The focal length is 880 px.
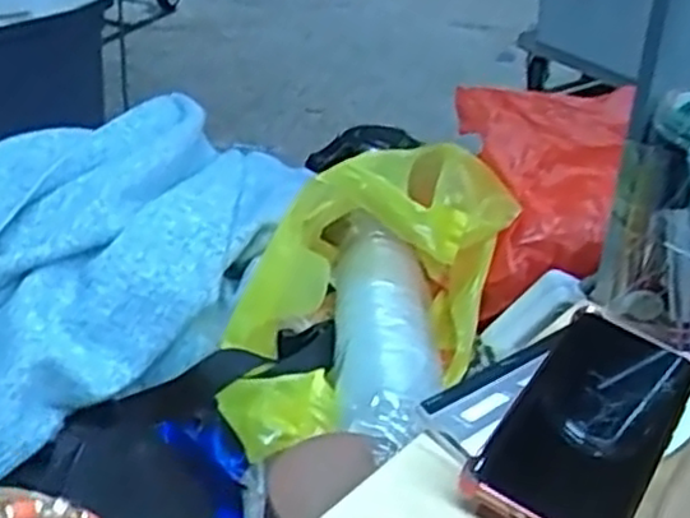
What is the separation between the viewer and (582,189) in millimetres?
833

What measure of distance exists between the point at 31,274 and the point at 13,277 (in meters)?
0.012

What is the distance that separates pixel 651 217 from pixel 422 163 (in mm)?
213

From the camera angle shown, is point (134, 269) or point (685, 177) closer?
point (685, 177)

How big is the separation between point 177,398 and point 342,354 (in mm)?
136

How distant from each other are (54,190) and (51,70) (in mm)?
985

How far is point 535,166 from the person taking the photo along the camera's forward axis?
80.8 cm

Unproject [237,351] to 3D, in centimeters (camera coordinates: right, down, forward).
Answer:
(-7.4, 6.4, 61.1)

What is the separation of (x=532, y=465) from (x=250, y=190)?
0.326m

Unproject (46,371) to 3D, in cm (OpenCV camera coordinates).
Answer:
(-20.2, 7.6, 60.7)

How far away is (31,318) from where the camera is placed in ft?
1.963

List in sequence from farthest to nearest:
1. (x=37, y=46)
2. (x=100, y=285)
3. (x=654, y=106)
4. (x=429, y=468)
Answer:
(x=37, y=46) → (x=100, y=285) → (x=654, y=106) → (x=429, y=468)

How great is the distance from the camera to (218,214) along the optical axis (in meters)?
0.675

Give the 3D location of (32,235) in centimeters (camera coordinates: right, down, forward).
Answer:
(-21.9, -1.7, 62.9)

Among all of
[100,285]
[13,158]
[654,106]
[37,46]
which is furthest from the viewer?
[37,46]

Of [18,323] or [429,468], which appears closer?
[429,468]

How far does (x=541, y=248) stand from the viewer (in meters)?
0.663

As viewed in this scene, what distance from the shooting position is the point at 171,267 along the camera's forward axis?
24.92 inches

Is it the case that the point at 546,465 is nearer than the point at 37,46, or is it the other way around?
the point at 546,465

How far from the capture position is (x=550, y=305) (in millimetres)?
632

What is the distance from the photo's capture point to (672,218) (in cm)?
48.9

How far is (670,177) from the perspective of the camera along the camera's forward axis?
1.588 feet

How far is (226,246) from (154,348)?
0.291 ft
